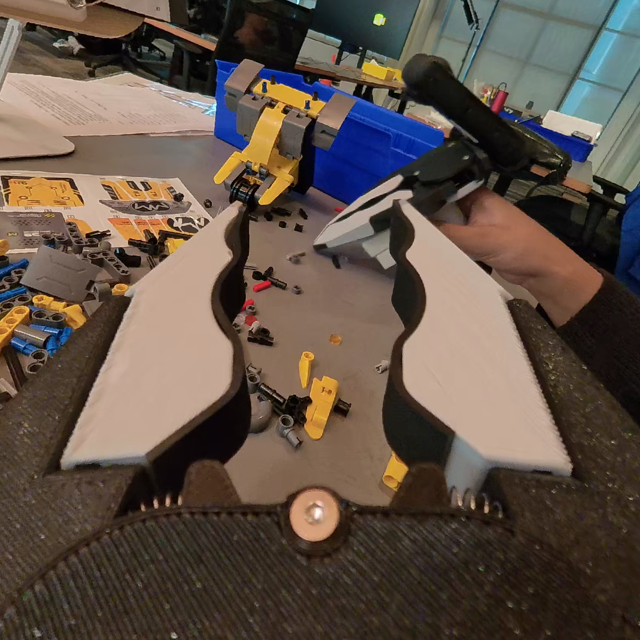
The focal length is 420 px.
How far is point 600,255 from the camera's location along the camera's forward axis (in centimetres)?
175.5

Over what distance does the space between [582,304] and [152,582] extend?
36.3 cm

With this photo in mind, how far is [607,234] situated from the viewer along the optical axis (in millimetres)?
1726

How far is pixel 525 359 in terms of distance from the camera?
81 millimetres

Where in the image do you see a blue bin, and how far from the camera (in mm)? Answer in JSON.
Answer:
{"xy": [368, 149], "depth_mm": 459}

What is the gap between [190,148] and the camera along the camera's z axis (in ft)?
1.671

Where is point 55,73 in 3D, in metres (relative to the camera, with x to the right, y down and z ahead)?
(-2.076, -1.955, 2.981)

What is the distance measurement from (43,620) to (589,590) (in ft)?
0.190

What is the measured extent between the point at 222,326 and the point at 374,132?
42.6 centimetres

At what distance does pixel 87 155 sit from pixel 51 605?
45.7 cm

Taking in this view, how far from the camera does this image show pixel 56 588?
5.2cm

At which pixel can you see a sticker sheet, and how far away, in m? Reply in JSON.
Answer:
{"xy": [54, 198], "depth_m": 0.324}

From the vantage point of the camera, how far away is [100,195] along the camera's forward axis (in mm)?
350

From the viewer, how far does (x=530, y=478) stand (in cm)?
6.5

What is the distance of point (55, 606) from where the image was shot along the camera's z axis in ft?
0.166

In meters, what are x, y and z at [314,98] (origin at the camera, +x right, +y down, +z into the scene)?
(-0.006, -0.221, 0.378)
